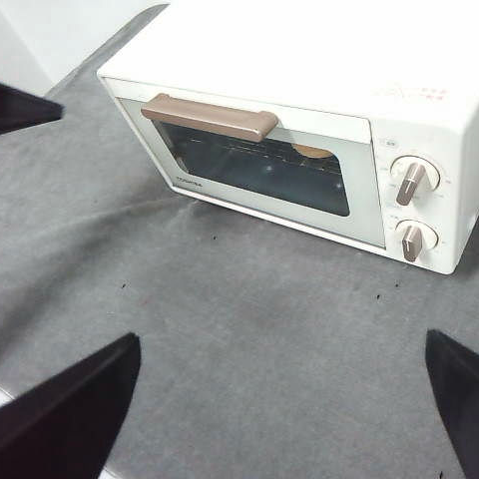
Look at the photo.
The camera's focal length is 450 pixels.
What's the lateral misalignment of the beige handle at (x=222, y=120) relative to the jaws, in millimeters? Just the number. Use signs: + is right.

-51

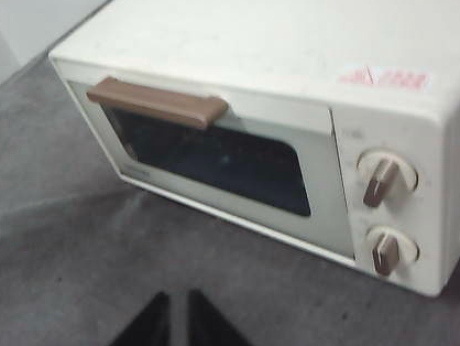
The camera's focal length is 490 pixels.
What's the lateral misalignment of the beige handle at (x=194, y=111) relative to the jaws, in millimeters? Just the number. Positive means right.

+12

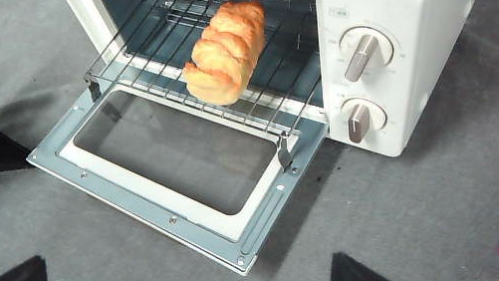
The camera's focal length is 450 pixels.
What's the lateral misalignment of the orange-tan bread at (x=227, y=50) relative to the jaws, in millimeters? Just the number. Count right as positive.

+35

